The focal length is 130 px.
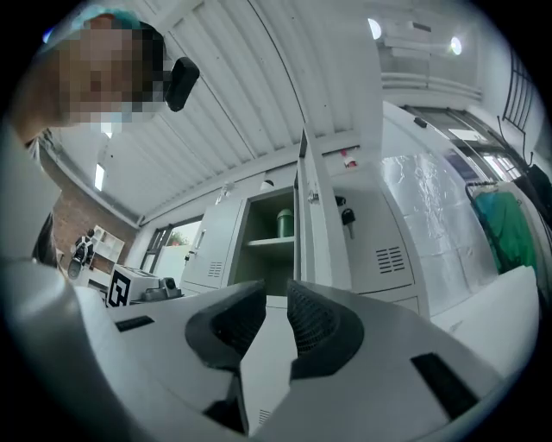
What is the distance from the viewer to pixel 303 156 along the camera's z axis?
40.6cm

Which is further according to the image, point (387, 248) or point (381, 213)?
point (381, 213)

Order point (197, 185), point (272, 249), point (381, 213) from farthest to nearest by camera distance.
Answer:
point (197, 185) → point (272, 249) → point (381, 213)

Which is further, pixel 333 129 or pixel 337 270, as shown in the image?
pixel 333 129

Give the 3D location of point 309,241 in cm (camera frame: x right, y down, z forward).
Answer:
(6.9, 4.7, 26.6)

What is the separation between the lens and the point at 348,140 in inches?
43.25

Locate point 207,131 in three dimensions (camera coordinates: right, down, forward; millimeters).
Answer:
(-813, -1031, 1265)

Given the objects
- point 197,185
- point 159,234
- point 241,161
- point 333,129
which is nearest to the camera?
point 333,129

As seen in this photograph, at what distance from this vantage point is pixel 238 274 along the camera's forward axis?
46.9cm

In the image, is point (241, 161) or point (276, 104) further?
point (241, 161)

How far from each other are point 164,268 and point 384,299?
3.029m

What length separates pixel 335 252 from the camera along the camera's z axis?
131 millimetres

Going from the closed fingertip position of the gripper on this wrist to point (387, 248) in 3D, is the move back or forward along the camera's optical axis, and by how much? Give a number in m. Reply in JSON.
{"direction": "forward", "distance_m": 0.168}

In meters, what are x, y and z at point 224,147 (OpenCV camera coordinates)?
(-0.646, -0.899, 1.451)

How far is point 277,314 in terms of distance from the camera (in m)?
0.302

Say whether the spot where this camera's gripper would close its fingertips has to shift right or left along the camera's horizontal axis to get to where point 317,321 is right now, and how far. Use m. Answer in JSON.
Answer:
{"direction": "right", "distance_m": 0.033}

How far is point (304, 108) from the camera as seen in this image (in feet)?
3.432

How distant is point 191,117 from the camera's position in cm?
109.9

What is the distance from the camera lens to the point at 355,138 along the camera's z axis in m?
1.071

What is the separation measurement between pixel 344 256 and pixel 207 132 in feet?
5.903

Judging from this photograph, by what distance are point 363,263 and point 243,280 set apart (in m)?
0.425

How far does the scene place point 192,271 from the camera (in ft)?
1.693

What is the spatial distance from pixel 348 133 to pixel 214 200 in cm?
200.3

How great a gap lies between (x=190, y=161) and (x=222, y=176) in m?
0.570

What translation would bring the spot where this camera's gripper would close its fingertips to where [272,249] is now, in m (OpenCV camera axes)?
(-0.010, 0.074, 0.431)

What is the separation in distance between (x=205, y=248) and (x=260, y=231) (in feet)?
0.906

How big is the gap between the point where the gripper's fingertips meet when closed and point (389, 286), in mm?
319
